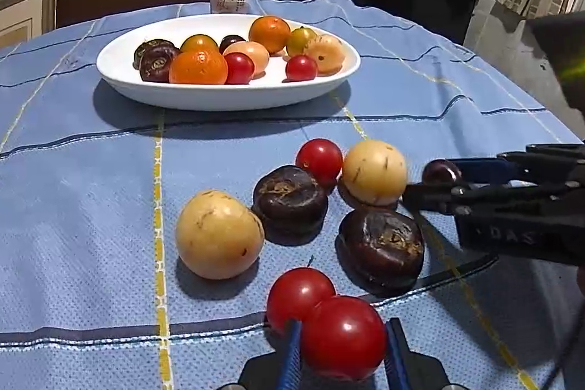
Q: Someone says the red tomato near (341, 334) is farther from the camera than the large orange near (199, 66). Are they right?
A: no
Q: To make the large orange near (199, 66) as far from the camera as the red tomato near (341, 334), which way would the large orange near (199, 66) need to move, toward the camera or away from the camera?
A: toward the camera
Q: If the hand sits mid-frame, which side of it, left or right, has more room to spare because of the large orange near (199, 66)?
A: right
